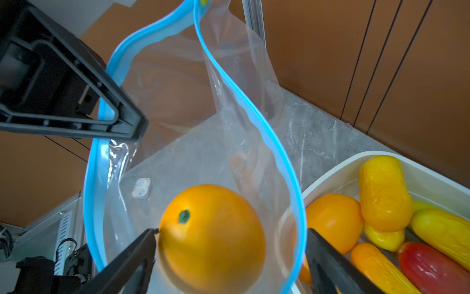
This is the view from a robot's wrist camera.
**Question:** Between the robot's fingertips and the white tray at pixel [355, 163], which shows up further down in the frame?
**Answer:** the robot's fingertips

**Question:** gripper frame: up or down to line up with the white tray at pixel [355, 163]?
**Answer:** down

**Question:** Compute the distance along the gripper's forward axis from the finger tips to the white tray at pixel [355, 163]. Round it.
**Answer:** roughly 0.20 m

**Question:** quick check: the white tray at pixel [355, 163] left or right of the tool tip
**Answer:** right

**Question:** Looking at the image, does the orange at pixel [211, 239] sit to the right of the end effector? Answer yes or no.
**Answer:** no

